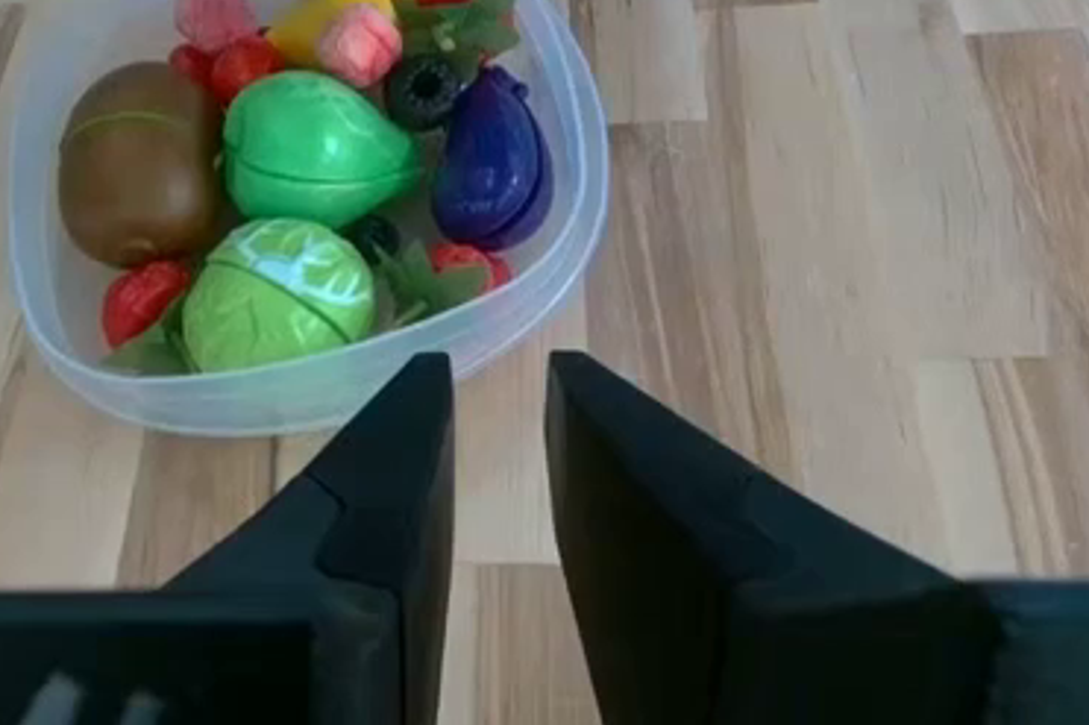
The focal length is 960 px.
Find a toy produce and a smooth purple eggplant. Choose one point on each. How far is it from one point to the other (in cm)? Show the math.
Toy produce: at (280, 300), depth ≈ 25.2 cm
Smooth purple eggplant: at (497, 162), depth ≈ 27.6 cm
Gap in the image plane ≈ 7.0 cm
Depth gap = 27.6 - 25.2 = 2.4 cm
Straight-line distance = sqrt(gap in the image plane^2 + depth gap^2) = sqrt(7.0^2 + 2.4^2) = 7.4 cm
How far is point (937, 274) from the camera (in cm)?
27.8
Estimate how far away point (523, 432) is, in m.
0.270
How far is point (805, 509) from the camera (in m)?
0.069
